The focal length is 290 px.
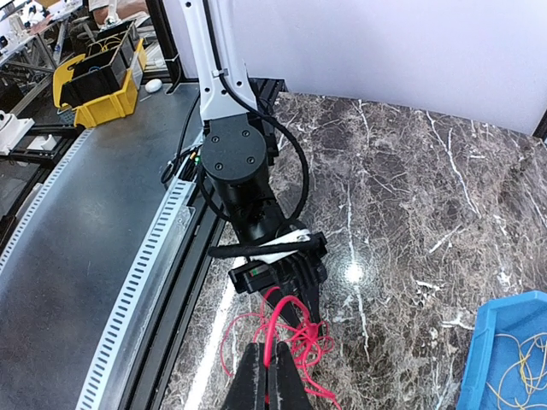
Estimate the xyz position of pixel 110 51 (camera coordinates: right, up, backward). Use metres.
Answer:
(-0.400, 0.398, -0.613)

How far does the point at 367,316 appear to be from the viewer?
0.351 metres

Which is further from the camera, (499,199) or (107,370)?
(499,199)

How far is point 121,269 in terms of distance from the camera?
42.5 cm

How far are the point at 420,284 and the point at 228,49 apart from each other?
1.259 ft

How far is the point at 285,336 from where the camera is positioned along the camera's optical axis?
1.145 ft

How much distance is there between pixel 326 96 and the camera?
635 millimetres

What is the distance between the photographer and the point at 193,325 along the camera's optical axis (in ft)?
1.209

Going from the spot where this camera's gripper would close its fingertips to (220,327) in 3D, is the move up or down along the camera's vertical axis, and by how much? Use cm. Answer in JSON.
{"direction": "down", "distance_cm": 11.0}

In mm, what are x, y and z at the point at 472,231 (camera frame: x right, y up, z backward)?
(339, -43, -398)

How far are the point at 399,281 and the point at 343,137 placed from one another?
0.975 feet

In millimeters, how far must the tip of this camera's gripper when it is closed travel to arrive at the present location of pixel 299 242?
119

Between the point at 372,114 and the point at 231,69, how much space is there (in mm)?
414

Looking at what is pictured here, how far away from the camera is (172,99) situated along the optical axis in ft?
2.275

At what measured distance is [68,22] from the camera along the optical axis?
7.653ft

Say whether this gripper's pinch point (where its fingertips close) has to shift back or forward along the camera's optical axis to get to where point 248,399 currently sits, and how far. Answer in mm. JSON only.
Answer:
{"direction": "back", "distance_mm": 33}

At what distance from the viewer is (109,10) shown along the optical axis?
90.7 cm

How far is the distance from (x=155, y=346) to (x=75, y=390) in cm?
15.7

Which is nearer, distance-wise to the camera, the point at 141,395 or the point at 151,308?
the point at 141,395

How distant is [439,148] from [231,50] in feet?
1.504

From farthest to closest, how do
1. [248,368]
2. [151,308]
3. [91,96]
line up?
[91,96], [151,308], [248,368]

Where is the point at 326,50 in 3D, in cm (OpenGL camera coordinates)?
(13.6, 34.9, -58.8)

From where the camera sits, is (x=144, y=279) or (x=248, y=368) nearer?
(x=248, y=368)

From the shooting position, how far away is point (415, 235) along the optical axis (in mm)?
411

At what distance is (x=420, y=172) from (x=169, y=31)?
0.666 m

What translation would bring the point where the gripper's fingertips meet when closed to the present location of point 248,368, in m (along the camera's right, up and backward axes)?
(-0.005, 0.006, 0.019)

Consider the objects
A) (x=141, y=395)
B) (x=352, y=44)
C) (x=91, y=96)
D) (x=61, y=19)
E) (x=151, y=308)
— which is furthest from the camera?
(x=61, y=19)
